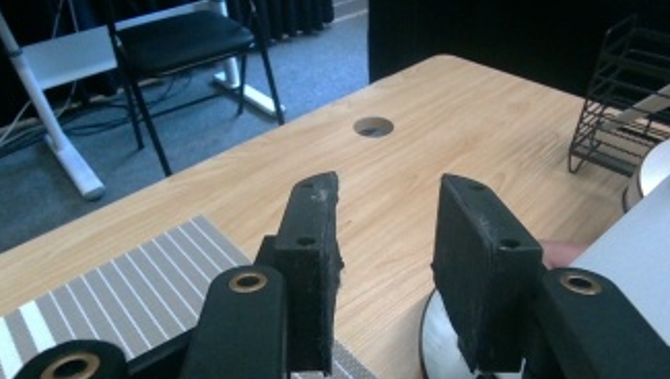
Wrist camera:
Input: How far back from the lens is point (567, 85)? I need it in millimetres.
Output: 1380 mm
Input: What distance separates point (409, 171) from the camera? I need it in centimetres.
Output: 48.0 cm
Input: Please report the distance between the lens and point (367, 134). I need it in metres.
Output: 0.541 m
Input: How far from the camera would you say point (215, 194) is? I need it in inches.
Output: 18.2 in
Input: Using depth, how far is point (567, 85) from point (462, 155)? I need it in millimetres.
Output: 1096 mm
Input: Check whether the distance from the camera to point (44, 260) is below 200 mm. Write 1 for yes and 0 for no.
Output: 0
